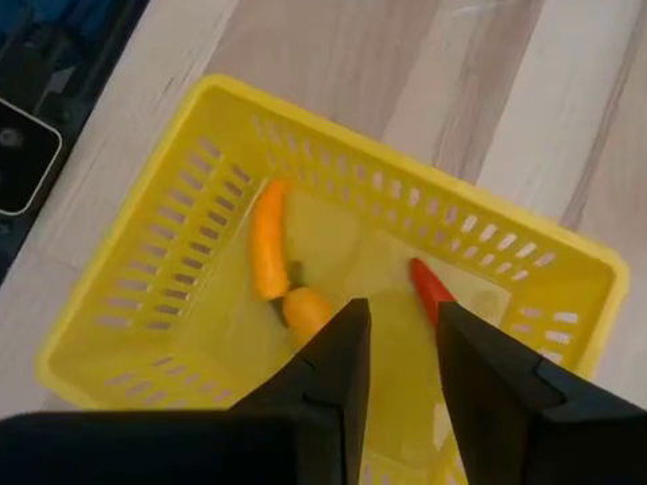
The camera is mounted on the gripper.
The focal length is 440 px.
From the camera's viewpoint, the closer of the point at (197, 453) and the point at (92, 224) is the point at (197, 453).
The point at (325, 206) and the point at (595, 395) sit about 14.4 cm from each other.
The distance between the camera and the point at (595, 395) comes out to 6.0 cm.
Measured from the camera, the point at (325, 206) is 19.3 cm away.
